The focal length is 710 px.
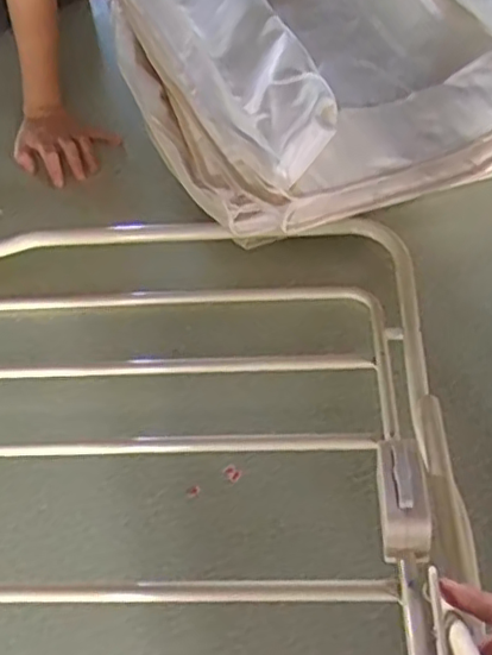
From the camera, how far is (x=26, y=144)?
95.8cm

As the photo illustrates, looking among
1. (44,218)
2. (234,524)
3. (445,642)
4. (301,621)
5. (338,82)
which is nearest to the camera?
(445,642)

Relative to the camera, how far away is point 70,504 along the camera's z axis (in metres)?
0.694

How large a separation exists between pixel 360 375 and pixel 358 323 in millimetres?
87

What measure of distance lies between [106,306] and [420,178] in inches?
14.66

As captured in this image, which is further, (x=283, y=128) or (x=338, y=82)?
(x=338, y=82)

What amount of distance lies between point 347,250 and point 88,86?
0.711m

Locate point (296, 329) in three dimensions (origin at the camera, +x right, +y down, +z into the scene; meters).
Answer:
(0.056, 0.002, 0.782)

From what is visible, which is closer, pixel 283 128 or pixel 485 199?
pixel 283 128

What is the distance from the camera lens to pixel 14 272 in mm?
880

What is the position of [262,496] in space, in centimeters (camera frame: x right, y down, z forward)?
(1.6, 15.8, 67.0)

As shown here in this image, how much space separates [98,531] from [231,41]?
511 millimetres

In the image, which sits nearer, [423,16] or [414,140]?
[414,140]

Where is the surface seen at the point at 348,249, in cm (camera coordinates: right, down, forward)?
(11.5, -8.8, 77.9)

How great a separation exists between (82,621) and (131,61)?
641mm

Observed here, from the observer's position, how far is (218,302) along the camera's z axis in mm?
784

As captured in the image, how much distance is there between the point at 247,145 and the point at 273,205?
6.3 cm

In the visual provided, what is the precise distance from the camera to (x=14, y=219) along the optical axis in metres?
0.936

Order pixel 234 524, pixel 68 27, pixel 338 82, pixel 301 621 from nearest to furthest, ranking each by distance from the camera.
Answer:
pixel 301 621 < pixel 234 524 < pixel 338 82 < pixel 68 27

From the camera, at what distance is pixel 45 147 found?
94.7 centimetres

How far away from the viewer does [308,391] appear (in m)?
0.727

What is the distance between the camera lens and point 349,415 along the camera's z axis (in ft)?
2.272

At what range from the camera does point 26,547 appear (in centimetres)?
67.2
